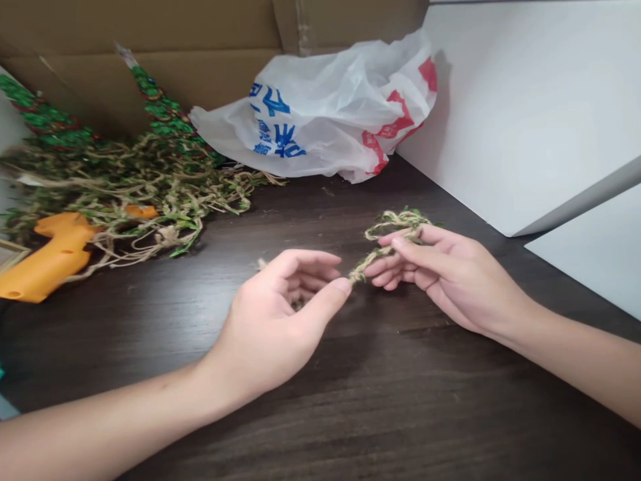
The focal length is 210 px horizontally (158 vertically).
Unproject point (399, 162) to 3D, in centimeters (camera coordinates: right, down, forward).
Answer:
(15.6, -20.1, 41.4)

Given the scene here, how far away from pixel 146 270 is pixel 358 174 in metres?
0.34

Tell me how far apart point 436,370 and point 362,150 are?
341 millimetres

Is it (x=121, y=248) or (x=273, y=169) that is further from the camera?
(x=273, y=169)

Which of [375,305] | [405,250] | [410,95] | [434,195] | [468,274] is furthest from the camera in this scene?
[434,195]

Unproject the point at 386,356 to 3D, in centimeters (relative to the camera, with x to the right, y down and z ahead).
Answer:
(5.6, 13.1, 17.9)

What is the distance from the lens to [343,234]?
0.921ft

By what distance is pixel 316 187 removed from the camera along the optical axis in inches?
14.11

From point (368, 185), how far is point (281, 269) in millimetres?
278

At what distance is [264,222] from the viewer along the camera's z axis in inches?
11.91

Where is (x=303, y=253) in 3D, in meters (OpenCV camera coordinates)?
(-0.014, 0.015, 0.175)

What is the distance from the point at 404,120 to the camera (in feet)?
0.83

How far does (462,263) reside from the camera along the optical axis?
15.0 cm

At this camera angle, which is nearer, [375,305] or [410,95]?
[375,305]

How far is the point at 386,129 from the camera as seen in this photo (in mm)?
279

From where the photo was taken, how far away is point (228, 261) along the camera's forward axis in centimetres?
25.7

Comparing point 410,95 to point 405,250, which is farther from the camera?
point 410,95

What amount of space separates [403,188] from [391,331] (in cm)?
28.8

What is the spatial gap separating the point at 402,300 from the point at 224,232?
0.25 metres

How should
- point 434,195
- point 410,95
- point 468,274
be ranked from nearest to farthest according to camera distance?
point 468,274 < point 410,95 < point 434,195

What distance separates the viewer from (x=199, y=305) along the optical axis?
22.2 centimetres

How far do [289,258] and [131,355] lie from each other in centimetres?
19.1

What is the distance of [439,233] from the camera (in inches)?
7.56
